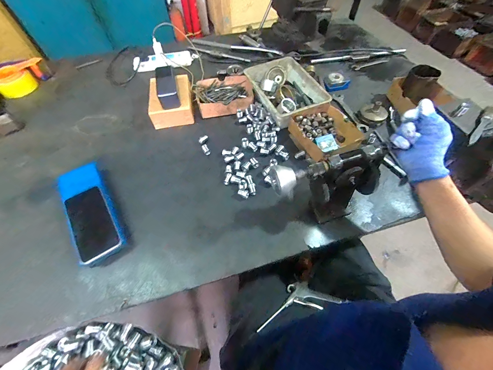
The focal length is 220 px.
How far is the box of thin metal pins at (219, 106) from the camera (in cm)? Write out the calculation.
Edge pixels: (196, 99), (253, 99)
Physical size ≈ 17.7 cm
Size in the image = 253 − 196 = 57 px
Distance from the camera = focal length × physical size / size in the image = 220 × 17.7 / 57 = 68.3 cm
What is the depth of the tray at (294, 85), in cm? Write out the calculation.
Edge pixels: (254, 65), (286, 127)
Physical size ≈ 21.9 cm
Size in the image = √((286 − 254)² + (127 − 65)²) = 70 px
Distance from the camera = focal length × physical size / size in the image = 220 × 21.9 / 70 = 68.8 cm
